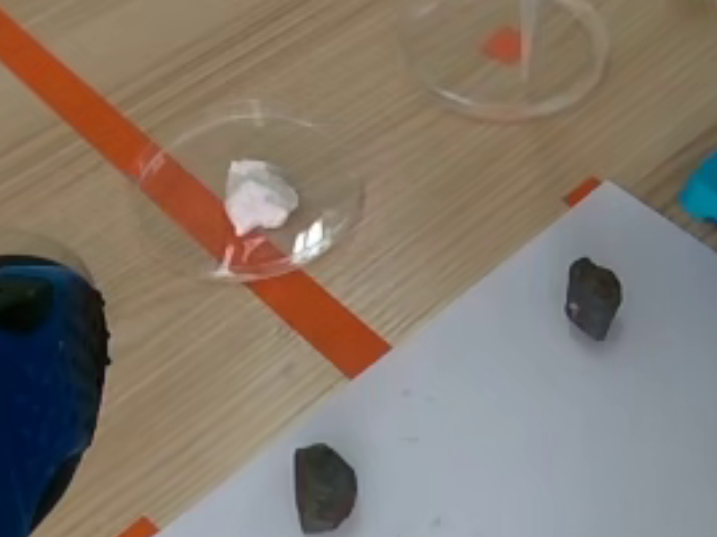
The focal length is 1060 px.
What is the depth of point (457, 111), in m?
0.45
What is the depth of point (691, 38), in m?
0.48
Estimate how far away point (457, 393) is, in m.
0.36
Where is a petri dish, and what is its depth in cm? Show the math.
Pixel: (186, 229)
Edges: (143, 191), (363, 191)
Span in pixels = 363 - 143 = 220 px
Real span ≈ 8.9 cm
Depth = focal length · real span / span in pixels = 1060 · 8.9 / 220 = 42.9 cm
